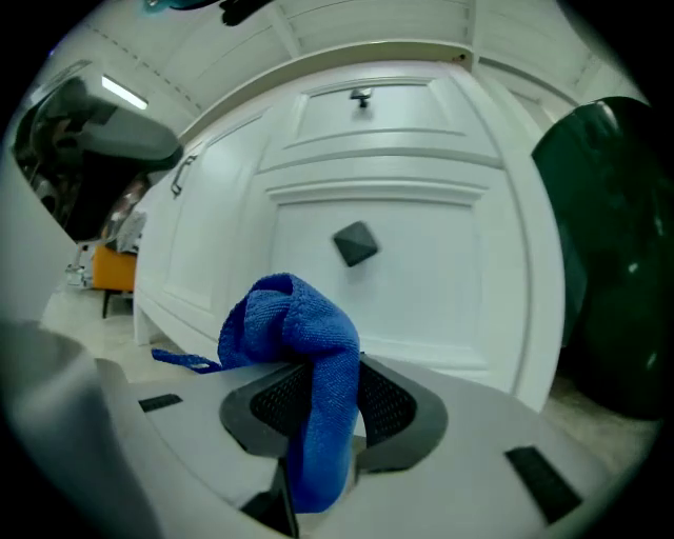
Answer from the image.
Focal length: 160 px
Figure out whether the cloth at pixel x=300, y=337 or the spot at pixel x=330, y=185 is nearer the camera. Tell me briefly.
Going with the cloth at pixel x=300, y=337.
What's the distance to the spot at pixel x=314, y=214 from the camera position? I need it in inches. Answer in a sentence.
It's about 5.9 inches away.
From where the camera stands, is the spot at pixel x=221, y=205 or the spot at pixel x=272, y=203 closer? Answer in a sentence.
The spot at pixel x=272, y=203 is nearer the lens.
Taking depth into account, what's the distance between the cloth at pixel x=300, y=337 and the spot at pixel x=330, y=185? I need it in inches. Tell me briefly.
5.4 inches
